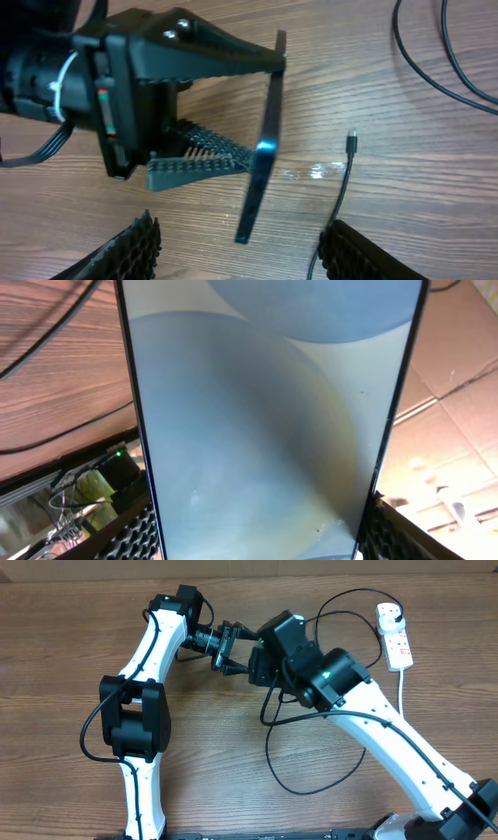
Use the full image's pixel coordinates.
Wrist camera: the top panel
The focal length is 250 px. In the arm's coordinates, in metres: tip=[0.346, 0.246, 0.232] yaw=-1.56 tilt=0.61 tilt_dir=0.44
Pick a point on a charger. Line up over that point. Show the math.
Charger: pixel (347, 168)
Spot straight below the gripper: (299, 187)
Error right in the image ≈ 0.058 m
Error up in the image ≈ 0.024 m
Image right, in the arm's axes = (cos(yaw), sin(yaw)) = (cos(-1.56), sin(-1.56)) = (0.011, -1.000)
Image up, in the arm's axes = (-sin(yaw), cos(yaw)) = (1.000, 0.011)
Move = error right × image right + error up × image up = 0.058 × (0.011, -1.000) + 0.024 × (1.000, 0.011) = (0.025, -0.058) m
Target = tip + move = (0.346, 0.246) + (0.025, -0.058) = (0.371, 0.188) m
Distance to move = √(0.025² + (-0.058)²) = 0.063 m
Lined up already (within 0.02 m)? 0.063 ≥ 0.02, so no
